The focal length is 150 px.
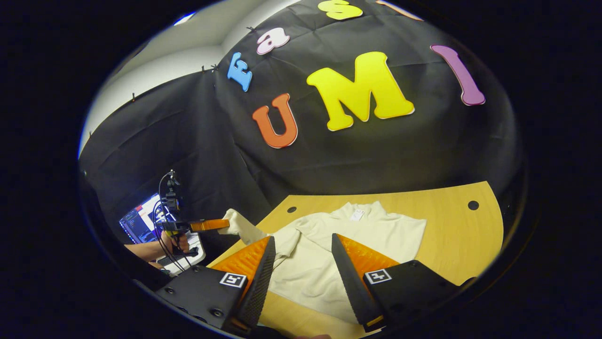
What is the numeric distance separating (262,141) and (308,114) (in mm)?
379

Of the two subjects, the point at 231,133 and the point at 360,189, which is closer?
the point at 360,189

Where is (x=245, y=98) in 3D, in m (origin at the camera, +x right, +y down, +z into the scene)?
(-0.352, -0.528, 0.795)

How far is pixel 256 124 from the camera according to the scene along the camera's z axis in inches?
33.52

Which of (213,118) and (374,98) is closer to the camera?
(374,98)

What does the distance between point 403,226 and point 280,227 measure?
539 millimetres

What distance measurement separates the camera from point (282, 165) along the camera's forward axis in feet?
2.95

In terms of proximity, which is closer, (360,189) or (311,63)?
(311,63)

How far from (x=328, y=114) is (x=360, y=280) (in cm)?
64.4

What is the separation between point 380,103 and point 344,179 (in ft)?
1.41

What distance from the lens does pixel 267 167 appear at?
3.260 feet

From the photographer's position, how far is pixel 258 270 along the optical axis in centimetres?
8.3

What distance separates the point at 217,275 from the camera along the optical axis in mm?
63

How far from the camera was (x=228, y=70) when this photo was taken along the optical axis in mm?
735

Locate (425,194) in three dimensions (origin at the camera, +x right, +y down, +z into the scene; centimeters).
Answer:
(51.3, 9.7, 47.2)

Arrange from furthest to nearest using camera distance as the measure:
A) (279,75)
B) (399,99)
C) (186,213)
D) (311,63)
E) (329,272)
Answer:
(186,213)
(279,75)
(311,63)
(399,99)
(329,272)

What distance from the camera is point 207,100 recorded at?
0.91 metres

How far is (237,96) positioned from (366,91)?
2.615ft

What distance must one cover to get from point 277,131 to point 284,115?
0.373 feet

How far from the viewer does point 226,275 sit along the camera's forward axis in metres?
0.07

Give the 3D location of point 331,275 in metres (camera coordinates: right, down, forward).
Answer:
(0.081, 0.316, 0.324)

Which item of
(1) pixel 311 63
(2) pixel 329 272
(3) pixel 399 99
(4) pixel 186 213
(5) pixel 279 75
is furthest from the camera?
(4) pixel 186 213

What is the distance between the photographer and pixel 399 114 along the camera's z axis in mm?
427
